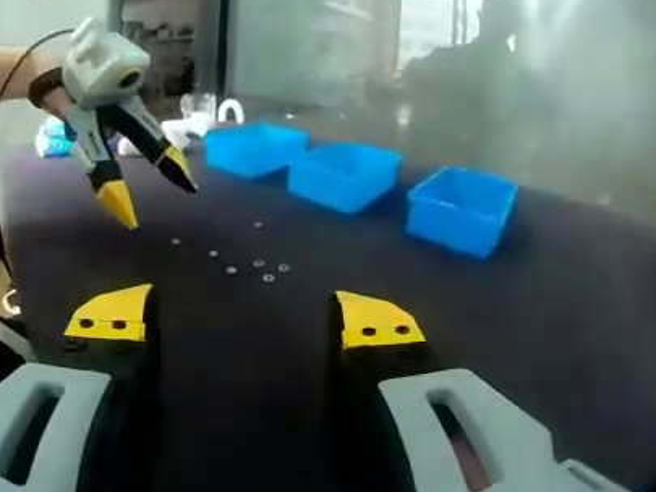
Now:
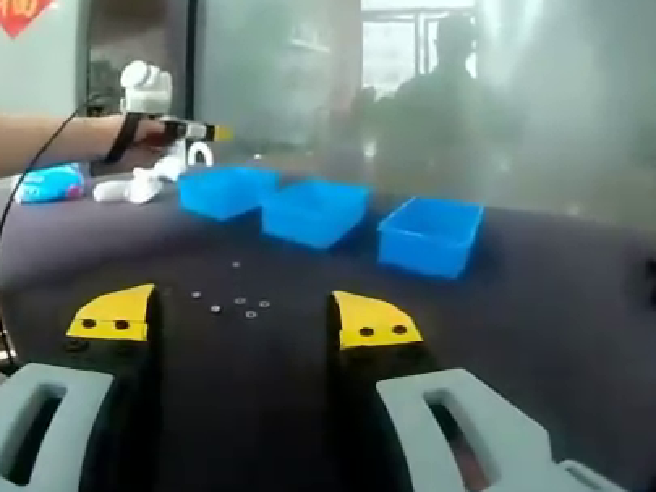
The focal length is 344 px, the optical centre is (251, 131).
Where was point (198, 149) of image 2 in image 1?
[229, 106]
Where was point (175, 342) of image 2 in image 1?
[186, 303]
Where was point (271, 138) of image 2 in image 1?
[304, 99]
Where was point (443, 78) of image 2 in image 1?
[481, 51]
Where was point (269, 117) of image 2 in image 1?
[302, 78]
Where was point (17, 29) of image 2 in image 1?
out of view
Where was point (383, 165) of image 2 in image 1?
[416, 133]
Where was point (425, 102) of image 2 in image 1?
[461, 73]
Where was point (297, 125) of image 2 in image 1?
[331, 88]
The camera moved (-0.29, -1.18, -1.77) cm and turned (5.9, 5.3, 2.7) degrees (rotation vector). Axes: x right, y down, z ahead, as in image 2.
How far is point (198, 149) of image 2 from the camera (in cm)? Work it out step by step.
Same point in image 1: (229, 106)
Lens distortion: small
Without the rotation = (229, 106) rotated by (-5.9, -5.3, -2.7) degrees = (196, 143)
Disparity in y = 143 − 149 = -6 px, too small to triangulate
Estimated depth ≈ 104.1 cm
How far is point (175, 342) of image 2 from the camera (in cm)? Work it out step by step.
Same point in image 1: (186, 303)
Lens distortion: too large to triangulate
Estimated depth ≈ 24.4 cm
